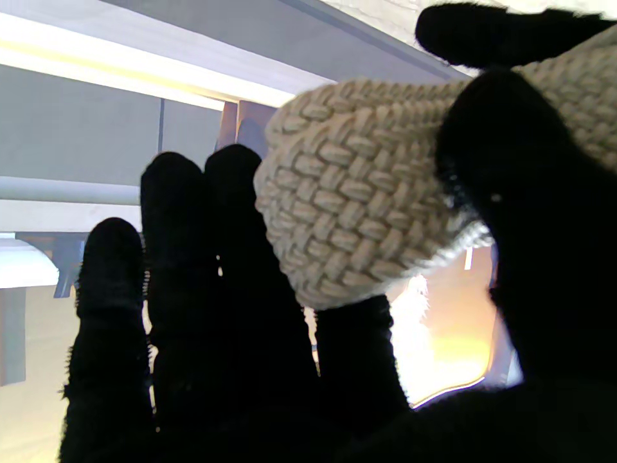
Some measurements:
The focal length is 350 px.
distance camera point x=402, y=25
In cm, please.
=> Somewhere near 47.6 cm.
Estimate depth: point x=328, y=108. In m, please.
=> 0.076 m or so.
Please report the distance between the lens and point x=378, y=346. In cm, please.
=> Maybe 10.8 cm.
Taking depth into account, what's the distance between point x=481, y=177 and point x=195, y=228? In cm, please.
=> About 6.7 cm.
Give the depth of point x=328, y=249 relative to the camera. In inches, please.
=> The depth is 3.1 in.
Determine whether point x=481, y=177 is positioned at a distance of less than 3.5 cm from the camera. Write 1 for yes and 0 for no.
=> 0
